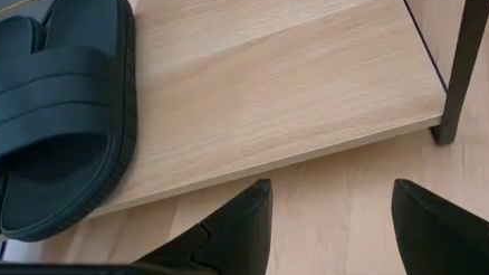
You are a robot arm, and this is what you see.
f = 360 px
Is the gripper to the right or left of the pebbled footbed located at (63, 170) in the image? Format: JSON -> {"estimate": "right"}
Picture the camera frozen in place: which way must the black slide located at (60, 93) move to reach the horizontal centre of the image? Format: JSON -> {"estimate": "right"}
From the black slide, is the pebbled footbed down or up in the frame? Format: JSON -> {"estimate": "down"}
